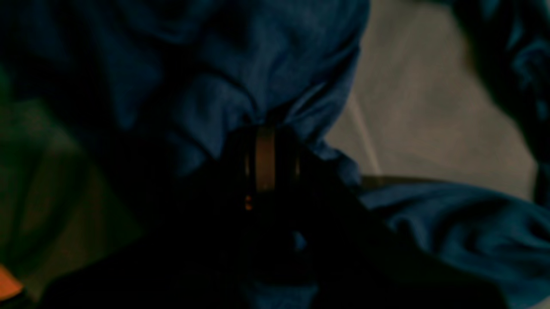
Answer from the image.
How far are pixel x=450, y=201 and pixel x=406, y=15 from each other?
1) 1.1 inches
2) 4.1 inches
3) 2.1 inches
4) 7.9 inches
2
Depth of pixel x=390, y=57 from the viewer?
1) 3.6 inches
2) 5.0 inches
2
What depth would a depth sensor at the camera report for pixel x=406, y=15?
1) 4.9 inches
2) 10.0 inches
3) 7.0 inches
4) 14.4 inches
1
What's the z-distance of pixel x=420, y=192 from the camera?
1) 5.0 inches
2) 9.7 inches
1
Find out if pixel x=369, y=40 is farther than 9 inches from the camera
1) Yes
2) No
2
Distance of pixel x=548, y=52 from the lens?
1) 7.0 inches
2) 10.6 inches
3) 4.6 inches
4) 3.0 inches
3
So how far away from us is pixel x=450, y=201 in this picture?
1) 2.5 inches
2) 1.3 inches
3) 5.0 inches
3
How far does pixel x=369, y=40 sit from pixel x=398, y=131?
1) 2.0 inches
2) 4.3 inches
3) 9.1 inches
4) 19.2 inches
1
